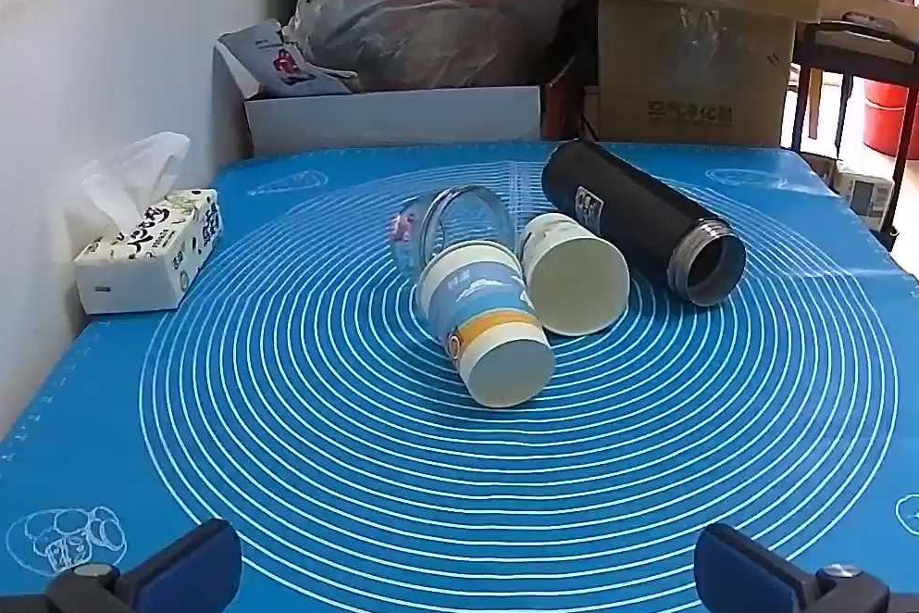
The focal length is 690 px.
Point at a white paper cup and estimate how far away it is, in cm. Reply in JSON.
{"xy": [471, 287], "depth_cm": 39.6}
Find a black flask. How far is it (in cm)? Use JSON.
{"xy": [682, 244], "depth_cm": 44.2}
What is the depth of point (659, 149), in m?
0.740
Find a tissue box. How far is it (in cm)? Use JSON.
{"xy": [142, 269], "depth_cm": 48.1}
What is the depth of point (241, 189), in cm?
70.2
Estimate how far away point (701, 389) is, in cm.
40.0
